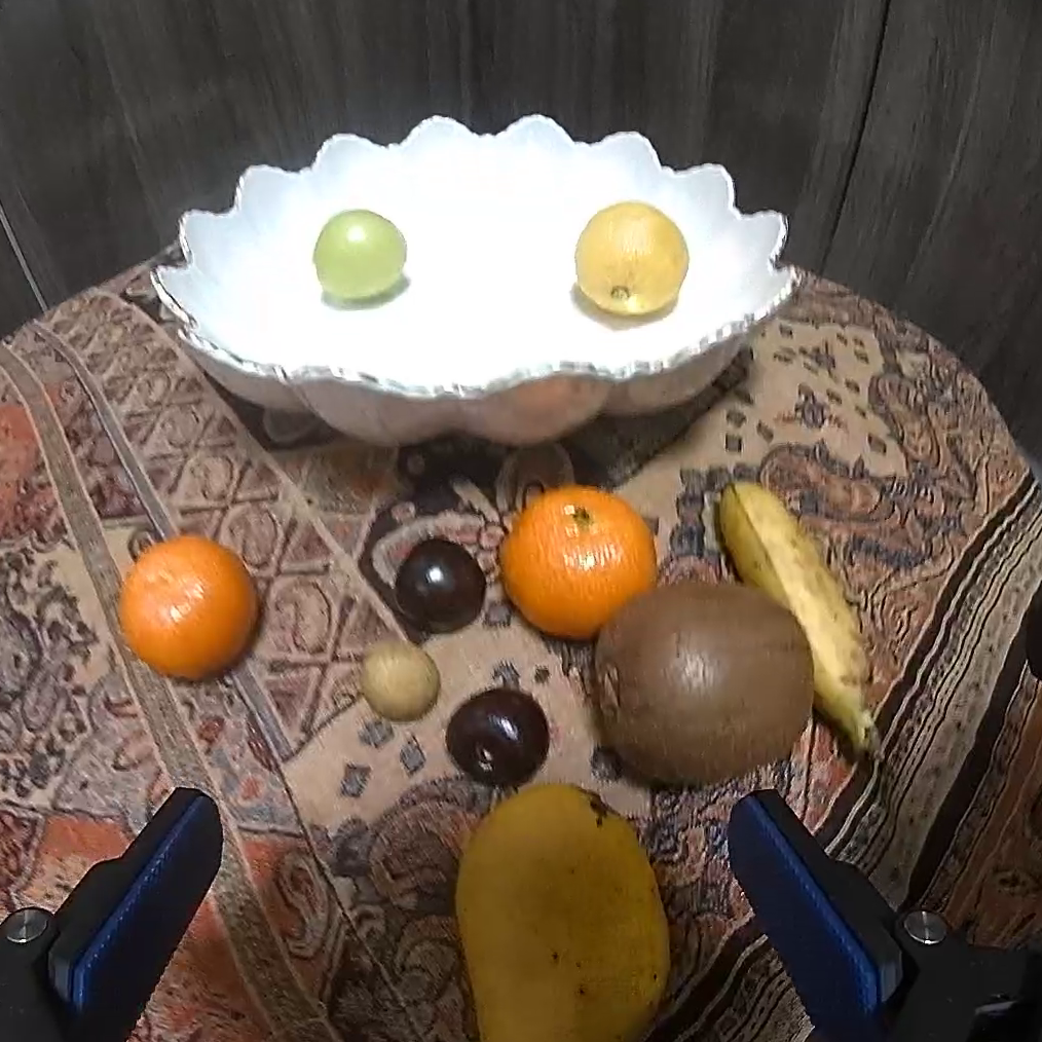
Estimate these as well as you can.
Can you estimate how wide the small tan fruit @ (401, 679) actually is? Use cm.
~2.3 centimeters

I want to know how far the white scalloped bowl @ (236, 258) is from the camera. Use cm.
~26.4 centimeters

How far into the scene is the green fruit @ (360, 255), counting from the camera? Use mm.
~256 millimeters

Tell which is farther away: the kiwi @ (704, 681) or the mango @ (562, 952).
the kiwi

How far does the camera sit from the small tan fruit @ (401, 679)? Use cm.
~17.6 centimeters

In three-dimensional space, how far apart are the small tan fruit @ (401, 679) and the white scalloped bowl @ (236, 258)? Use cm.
~23.7 centimeters

